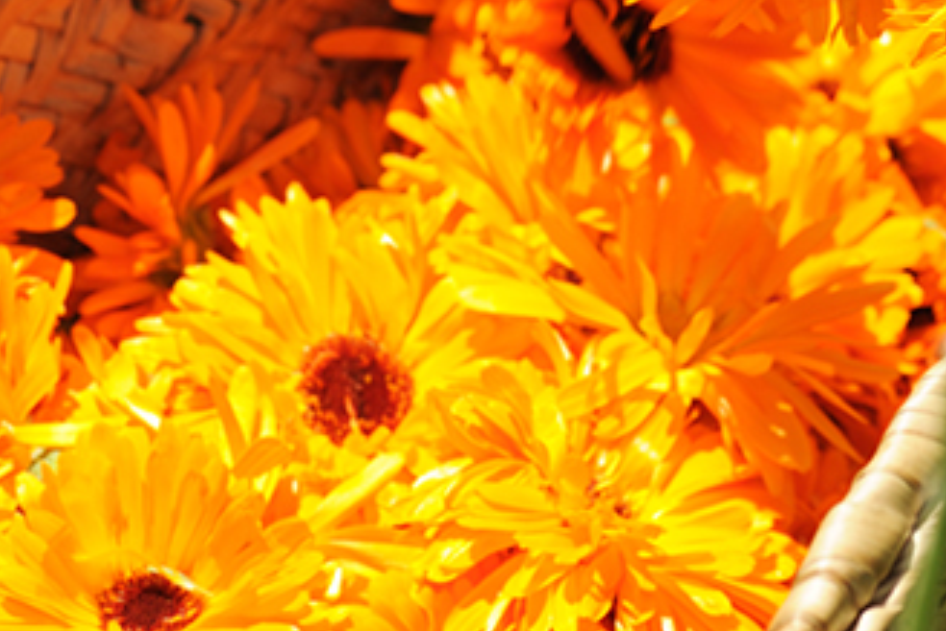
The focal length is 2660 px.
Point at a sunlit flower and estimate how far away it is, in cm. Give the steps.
Location: (713, 301)
Edges: (448, 243), (892, 358)
Span in pixels = sqrt((892 - 448)**2 + (358 - 243)**2) = 459 px
True span ~ 7.0 cm
Depth = focal length * true span / span in pixels = 2660 * 7.0 / 459 = 40.6 cm
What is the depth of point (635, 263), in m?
0.406
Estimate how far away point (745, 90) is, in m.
0.459
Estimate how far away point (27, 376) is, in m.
0.414
